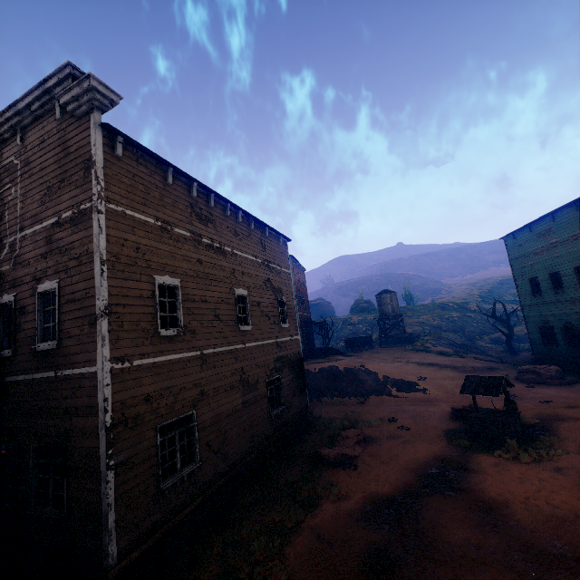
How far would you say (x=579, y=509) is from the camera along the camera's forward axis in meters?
7.10

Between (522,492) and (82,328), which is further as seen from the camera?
(522,492)

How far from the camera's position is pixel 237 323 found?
38.4 ft

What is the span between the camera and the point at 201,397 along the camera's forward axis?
29.9ft

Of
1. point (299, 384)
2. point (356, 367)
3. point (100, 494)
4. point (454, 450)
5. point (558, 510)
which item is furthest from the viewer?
point (356, 367)

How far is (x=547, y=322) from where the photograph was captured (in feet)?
72.1

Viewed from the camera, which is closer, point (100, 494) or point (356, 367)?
point (100, 494)

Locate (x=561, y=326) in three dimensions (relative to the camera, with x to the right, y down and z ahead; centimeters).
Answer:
(1954, 264, 2088)

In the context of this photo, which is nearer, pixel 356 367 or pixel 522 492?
pixel 522 492

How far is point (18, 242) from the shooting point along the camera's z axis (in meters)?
8.38

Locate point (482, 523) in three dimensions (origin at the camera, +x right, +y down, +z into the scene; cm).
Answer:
(479, 580, 721)

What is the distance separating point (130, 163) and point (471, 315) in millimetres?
52082

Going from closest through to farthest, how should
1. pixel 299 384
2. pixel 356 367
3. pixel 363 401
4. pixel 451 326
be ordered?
pixel 299 384 → pixel 363 401 → pixel 356 367 → pixel 451 326

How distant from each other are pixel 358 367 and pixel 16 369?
2024 cm

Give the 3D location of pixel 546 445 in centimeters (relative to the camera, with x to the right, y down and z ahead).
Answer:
(920, 559, 1042)

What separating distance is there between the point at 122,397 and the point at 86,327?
1.85 metres

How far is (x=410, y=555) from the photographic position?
21.4 feet

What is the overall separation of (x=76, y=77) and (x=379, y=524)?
14.3 m

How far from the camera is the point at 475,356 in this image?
29.0m

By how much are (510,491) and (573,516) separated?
1464 millimetres

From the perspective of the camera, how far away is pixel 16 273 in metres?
8.23

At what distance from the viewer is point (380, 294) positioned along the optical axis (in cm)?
3453

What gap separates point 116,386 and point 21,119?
335 inches
